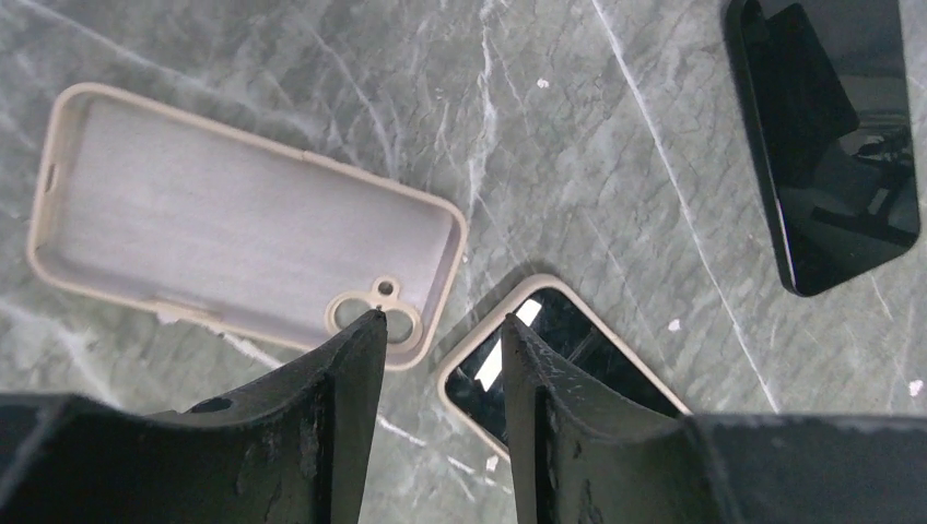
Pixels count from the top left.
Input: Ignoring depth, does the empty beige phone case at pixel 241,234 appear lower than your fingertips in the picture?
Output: No
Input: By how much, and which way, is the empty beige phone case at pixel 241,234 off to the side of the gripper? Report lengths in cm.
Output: 8.3 cm left
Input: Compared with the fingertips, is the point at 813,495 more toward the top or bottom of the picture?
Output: Bottom
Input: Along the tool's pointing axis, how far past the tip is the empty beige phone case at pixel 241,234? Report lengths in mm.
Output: About 47 mm
